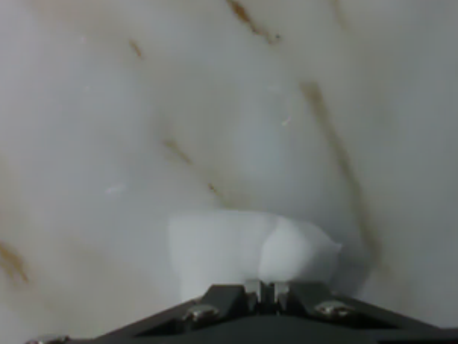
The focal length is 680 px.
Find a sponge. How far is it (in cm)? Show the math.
Location: (232, 246)
Endpoints: (172, 258), (328, 237)
Size in the image = sqrt((328 - 172)**2 + (258 - 237)**2) = 157 px
Physical size ~ 6.6 cm
Depth = focal length * physical size / size in the image = 680 * 6.6 / 157 = 28.6 cm
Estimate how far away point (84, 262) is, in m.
0.286
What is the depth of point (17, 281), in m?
0.289
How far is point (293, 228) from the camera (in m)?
0.259
